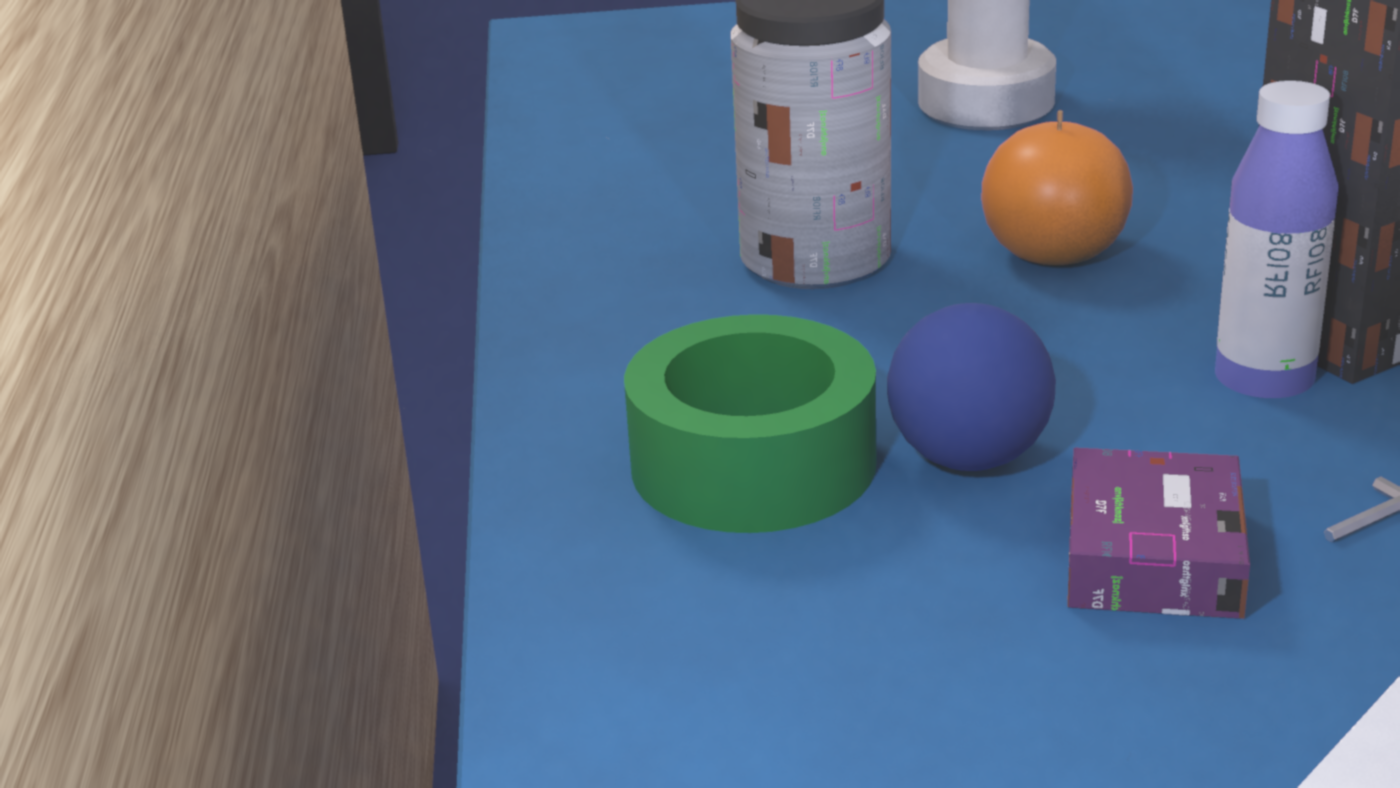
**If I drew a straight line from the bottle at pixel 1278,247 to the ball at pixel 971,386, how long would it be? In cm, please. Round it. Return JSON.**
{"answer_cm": 17}

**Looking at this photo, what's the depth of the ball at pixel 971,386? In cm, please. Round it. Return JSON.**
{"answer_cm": 84}

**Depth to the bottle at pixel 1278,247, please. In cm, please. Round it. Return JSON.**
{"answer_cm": 89}

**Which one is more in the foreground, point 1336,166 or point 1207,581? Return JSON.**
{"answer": "point 1207,581"}

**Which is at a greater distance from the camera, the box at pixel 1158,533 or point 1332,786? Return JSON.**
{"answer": "box at pixel 1158,533"}

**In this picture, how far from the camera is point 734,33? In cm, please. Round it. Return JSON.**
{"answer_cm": 102}

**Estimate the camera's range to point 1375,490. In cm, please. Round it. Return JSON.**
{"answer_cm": 86}

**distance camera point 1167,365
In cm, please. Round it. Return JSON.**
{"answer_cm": 96}

